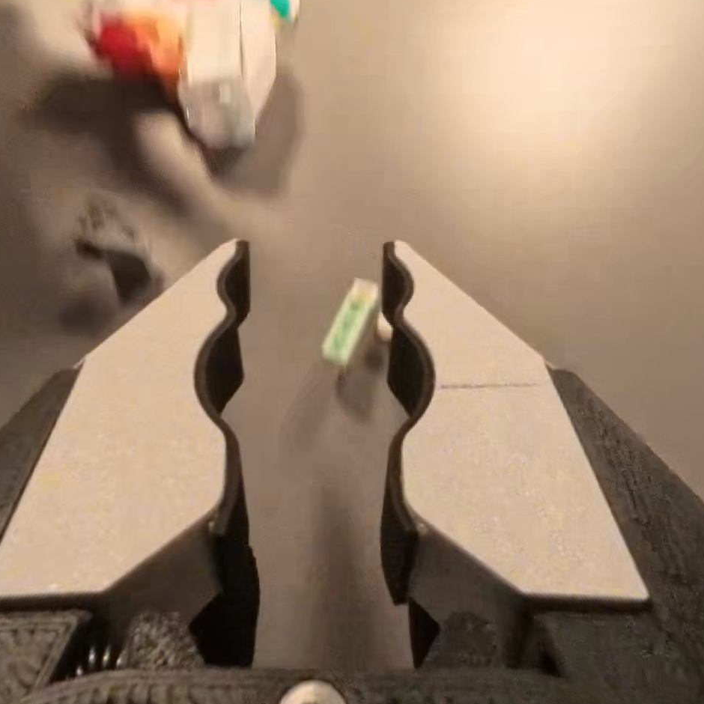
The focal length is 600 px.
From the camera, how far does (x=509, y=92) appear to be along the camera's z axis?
241 mm

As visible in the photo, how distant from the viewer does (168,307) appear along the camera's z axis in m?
0.107

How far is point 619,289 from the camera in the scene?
20.5 cm

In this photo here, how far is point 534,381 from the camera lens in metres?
0.094

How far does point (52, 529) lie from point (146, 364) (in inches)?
1.21

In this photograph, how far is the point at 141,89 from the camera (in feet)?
0.778

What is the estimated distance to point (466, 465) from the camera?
0.265 ft

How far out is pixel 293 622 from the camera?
0.536ft

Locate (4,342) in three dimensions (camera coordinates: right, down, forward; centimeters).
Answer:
(-11.4, -0.4, 19.1)

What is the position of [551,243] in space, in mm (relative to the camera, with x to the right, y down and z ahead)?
(69, -39, 212)

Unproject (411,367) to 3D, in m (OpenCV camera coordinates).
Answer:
(0.010, 0.002, 0.103)

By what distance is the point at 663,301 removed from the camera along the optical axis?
0.204 metres

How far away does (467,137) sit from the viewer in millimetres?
231
